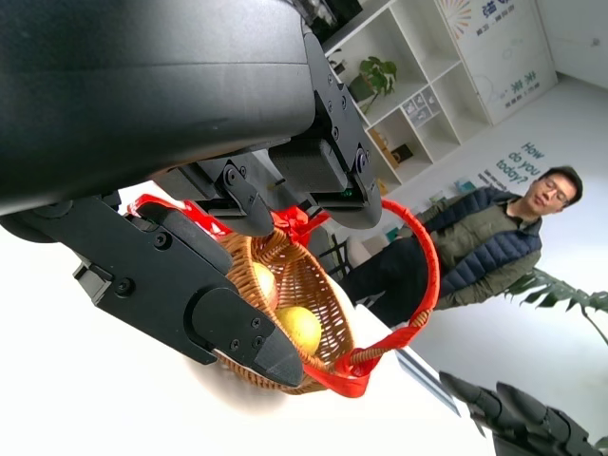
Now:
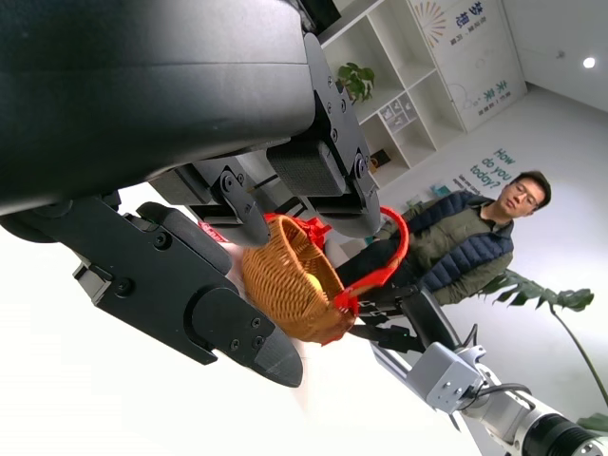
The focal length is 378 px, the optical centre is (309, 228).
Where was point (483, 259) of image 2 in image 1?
[509, 258]
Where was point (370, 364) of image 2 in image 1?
[393, 370]
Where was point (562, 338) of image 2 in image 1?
[594, 341]
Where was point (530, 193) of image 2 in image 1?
[560, 189]
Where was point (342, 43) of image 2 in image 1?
[364, 36]
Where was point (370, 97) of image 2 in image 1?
[392, 91]
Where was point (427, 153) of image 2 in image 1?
[451, 147]
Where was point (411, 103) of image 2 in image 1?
[435, 96]
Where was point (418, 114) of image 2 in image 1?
[442, 107]
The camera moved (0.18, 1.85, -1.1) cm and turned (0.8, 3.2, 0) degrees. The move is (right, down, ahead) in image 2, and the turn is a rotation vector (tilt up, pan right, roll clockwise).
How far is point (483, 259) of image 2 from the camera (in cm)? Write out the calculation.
Match in image 1: (509, 258)
Lens distortion: small
Without the rotation = (509, 258) rotated by (-0.8, -3.2, 0) degrees = (483, 262)
Disparity in y = 262 - 259 = 3 px, too small to triangulate
Estimated depth ≈ 197.7 cm
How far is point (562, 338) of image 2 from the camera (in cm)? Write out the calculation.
Match in image 1: (594, 341)
Lens distortion: small
Without the rotation = (594, 341) rotated by (-0.8, -3.2, 0) degrees = (563, 342)
Disparity in y = 342 - 338 = 4 px, too small to triangulate
Estimated depth ≈ 238.9 cm
